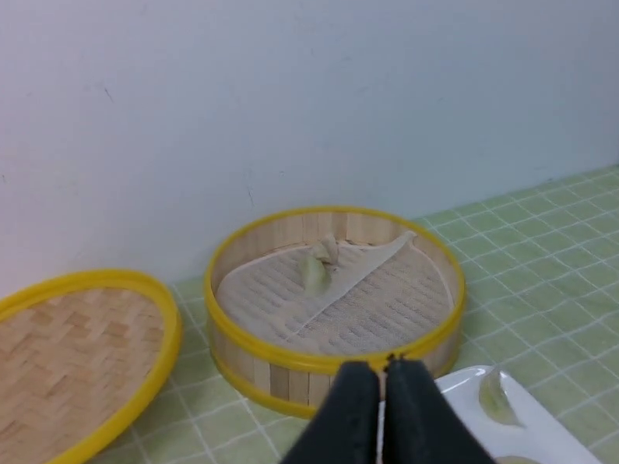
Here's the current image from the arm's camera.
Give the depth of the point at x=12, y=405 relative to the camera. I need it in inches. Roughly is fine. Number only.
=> 25
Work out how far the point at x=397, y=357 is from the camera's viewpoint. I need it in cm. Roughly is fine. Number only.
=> 60
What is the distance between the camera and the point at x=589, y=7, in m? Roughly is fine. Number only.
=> 0.87
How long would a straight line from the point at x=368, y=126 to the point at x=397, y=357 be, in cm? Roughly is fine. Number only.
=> 31
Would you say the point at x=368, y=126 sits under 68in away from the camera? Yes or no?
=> yes
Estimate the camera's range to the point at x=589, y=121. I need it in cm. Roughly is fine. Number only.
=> 98
